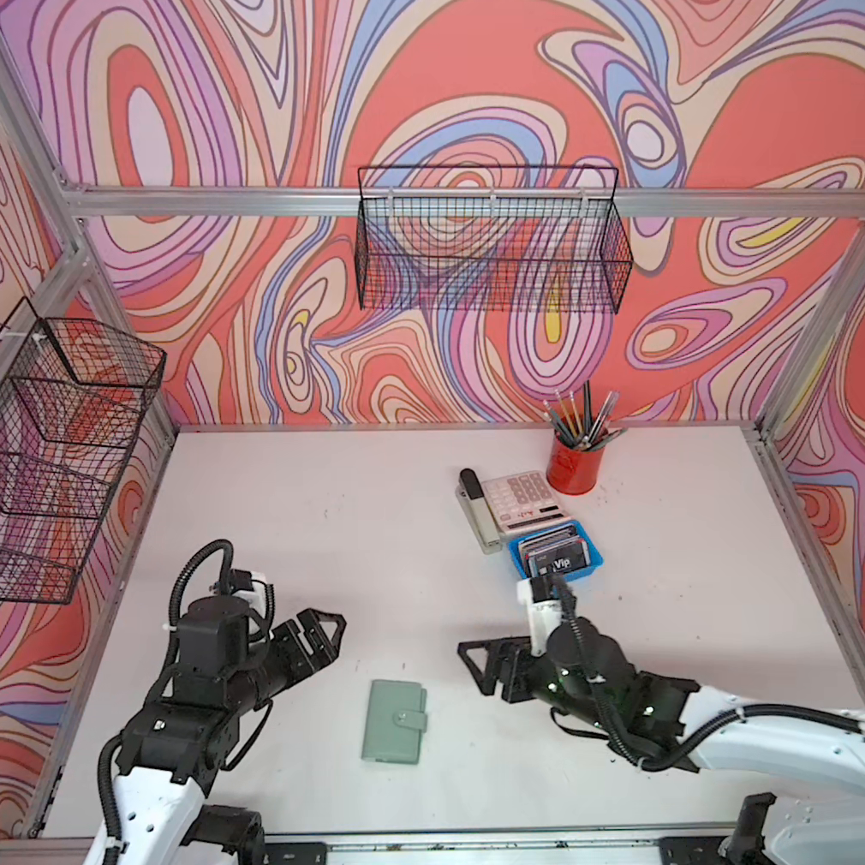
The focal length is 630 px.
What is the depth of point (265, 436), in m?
1.27
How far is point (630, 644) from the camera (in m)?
0.96
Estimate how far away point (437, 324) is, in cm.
112.3
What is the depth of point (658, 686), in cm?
63.9
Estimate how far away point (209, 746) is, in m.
0.54
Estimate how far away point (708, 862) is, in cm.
75.1
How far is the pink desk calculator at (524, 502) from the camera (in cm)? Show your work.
Actual span ≈ 12.3 cm
Endpoints: (492, 509), (557, 494)
Span in the image = √((557 - 492)² + (509 - 494)²) = 67 px
Depth = focal length · actual span / span in the image = 630 · 12.3 / 67 = 115.7 cm
